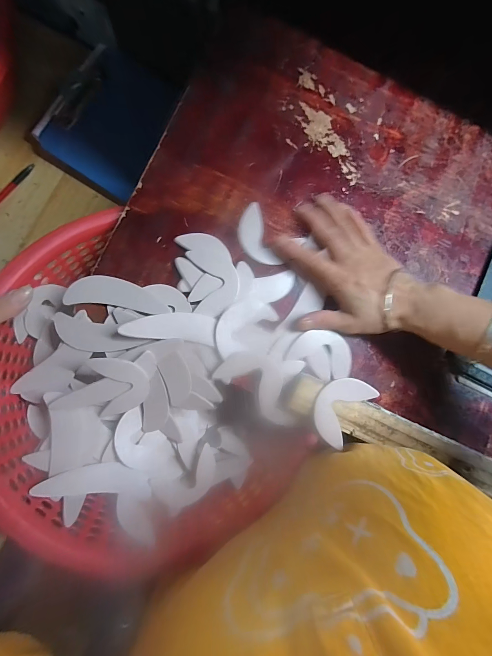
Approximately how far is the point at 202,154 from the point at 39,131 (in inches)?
14.12

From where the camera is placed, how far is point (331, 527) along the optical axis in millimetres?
202

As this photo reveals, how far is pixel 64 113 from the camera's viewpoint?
491 mm

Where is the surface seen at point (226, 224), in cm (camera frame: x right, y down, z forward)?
(-2.0, -10.5, 31.1)

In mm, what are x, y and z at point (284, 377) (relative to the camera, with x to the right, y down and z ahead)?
(37, 49, 300)

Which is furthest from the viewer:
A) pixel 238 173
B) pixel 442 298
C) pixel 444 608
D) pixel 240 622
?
pixel 238 173

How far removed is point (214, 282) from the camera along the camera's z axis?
29.6 centimetres

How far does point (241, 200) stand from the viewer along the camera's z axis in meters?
0.32

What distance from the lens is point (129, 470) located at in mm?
296

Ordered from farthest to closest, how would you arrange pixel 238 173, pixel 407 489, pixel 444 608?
pixel 238 173, pixel 407 489, pixel 444 608

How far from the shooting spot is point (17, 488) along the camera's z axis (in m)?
0.26

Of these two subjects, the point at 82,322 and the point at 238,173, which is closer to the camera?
the point at 82,322

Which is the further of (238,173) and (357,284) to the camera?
(238,173)

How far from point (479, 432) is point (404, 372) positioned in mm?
109

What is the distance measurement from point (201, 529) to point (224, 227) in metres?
0.30

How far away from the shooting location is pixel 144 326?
0.28 meters

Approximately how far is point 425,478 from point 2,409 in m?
0.35

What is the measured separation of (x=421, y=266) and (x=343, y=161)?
5.61 inches

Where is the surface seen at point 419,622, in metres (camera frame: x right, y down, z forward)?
(0.078, 0.133, 0.139)

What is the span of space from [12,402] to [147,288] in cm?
16.5

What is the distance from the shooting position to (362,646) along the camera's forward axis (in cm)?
14.0

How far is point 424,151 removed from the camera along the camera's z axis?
34.5 cm

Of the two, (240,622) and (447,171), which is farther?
(447,171)
